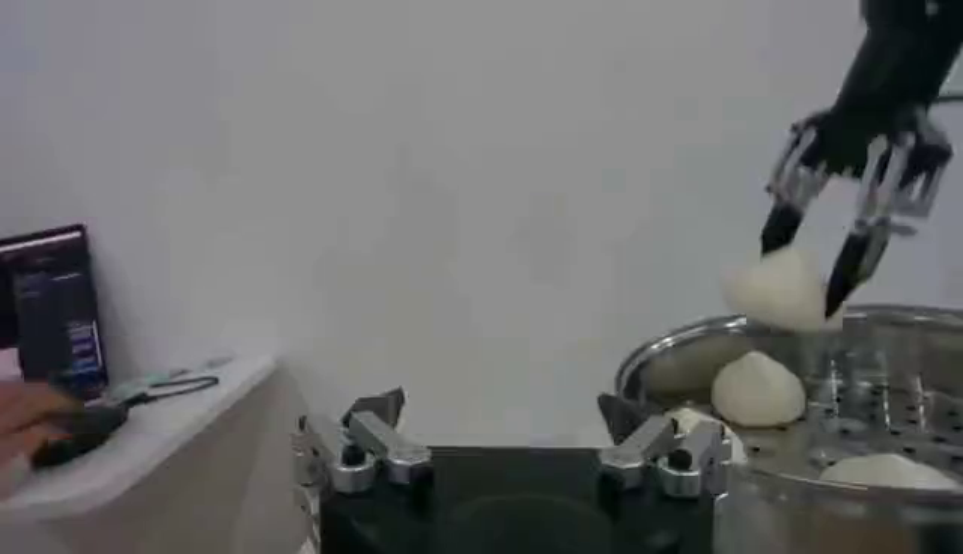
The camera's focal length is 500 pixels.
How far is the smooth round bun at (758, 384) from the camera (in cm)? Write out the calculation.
Real size: about 6.4 cm
Opposite edges: (758, 353), (758, 426)
Size in the image = 426 - 353 = 73 px
Depth = focal length * real size / size in the image = 500 * 6.4 / 73 = 43.8 cm
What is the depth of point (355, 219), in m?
0.738
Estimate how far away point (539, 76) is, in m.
0.673
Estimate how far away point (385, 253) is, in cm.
74.4
